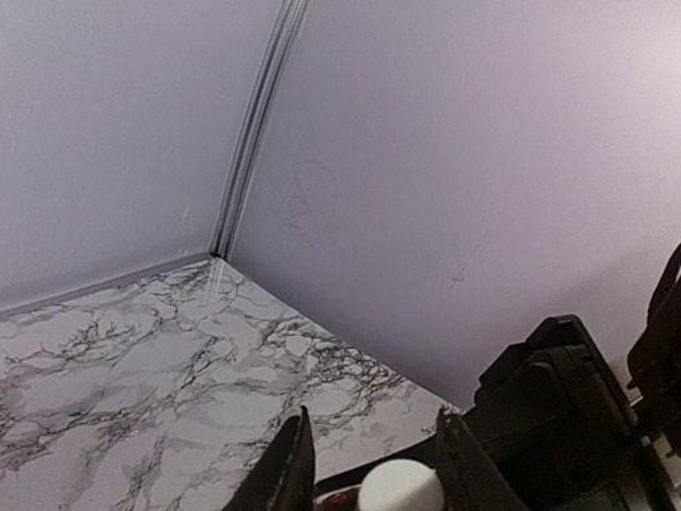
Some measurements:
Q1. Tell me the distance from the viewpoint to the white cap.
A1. I'd estimate 2.8 inches.

